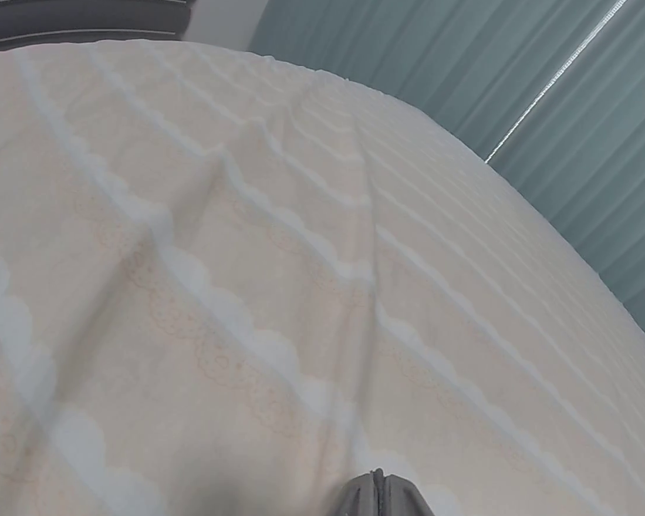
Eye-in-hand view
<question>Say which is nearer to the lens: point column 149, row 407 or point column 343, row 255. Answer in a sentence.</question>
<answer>That's point column 149, row 407.</answer>
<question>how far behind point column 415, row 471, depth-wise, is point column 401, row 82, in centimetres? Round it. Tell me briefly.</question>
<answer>About 143 centimetres further away.</answer>
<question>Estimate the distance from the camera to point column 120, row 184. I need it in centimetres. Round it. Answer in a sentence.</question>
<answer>It's 17 centimetres away.</answer>
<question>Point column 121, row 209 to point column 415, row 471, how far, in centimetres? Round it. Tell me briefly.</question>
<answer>19 centimetres</answer>
